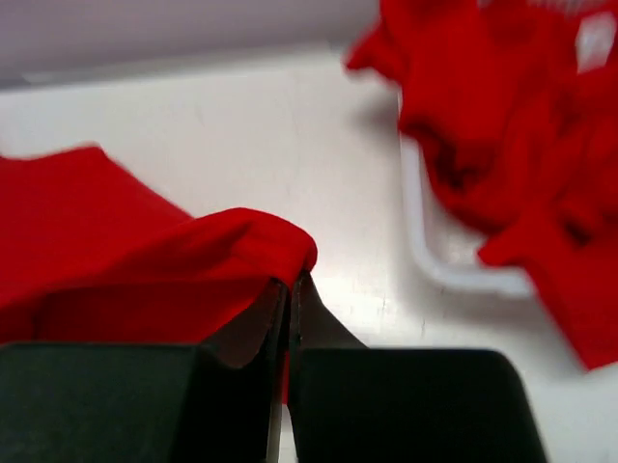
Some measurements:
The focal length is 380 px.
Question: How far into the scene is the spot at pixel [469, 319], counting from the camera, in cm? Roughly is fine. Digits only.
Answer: 36

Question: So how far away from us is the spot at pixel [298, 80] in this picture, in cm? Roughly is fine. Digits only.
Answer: 49

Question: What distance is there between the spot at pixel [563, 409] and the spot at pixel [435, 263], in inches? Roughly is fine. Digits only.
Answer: 7

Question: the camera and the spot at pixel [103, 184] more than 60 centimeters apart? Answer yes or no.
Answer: No.

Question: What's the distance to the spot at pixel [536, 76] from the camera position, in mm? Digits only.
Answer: 340

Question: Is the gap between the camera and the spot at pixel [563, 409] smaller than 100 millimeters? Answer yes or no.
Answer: No.

